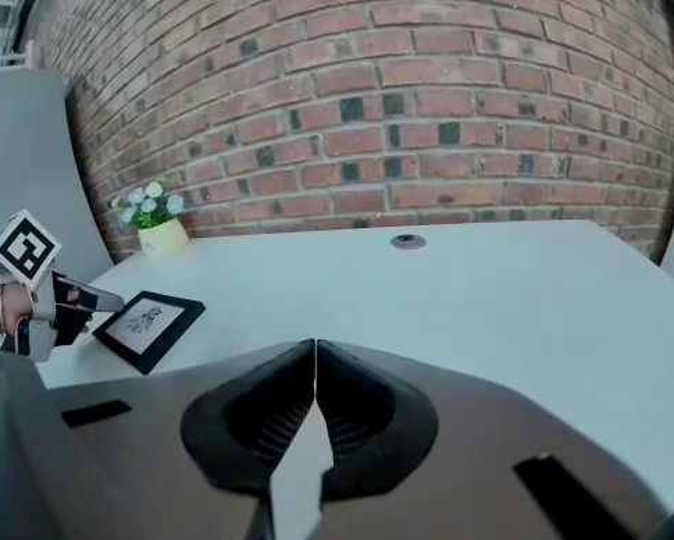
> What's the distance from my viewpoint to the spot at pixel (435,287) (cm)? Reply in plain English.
The spot at pixel (435,287) sits about 25.1 cm away.
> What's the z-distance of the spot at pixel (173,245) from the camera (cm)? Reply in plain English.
About 42.4 cm from the camera.
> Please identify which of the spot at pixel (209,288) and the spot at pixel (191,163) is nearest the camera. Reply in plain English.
The spot at pixel (209,288) is the nearer one.
